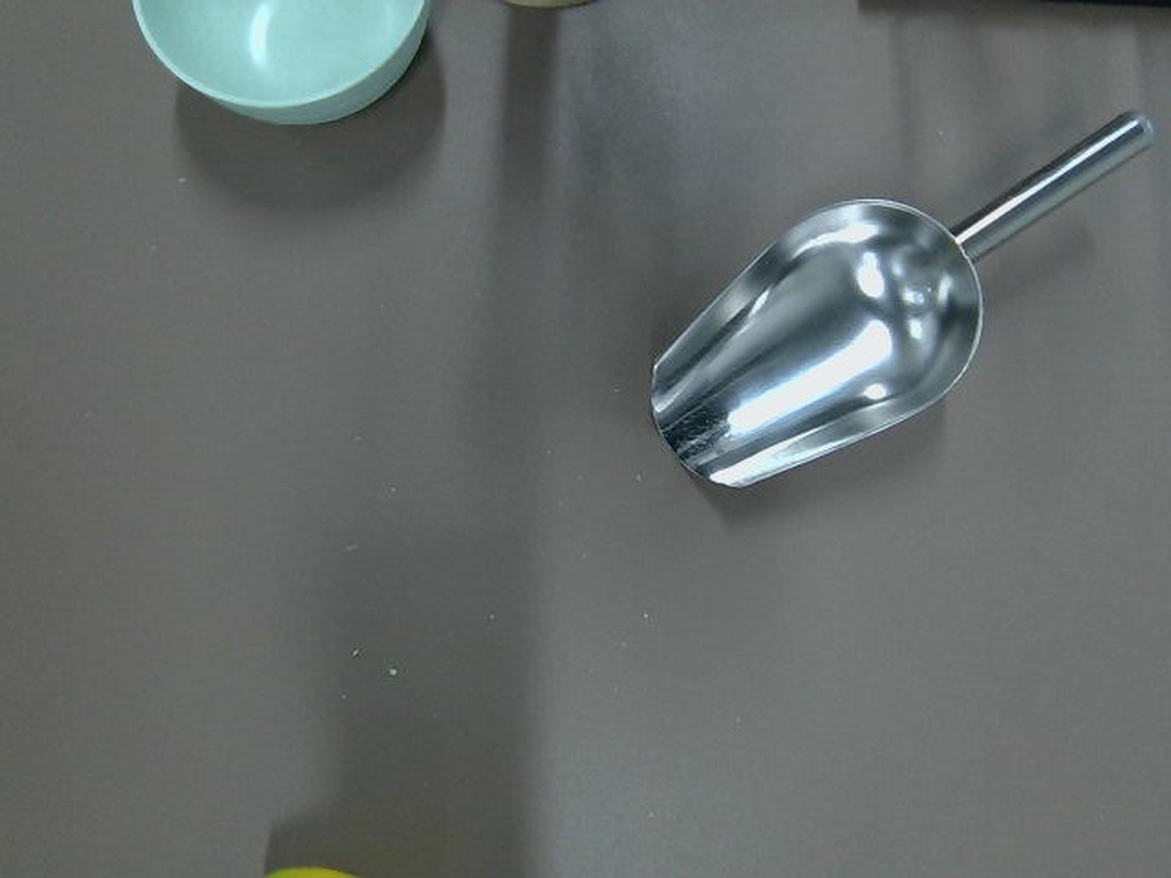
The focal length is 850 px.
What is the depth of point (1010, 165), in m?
0.410
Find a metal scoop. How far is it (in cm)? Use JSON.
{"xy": [848, 328], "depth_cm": 37.5}
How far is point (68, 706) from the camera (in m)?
0.388
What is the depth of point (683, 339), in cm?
38.2
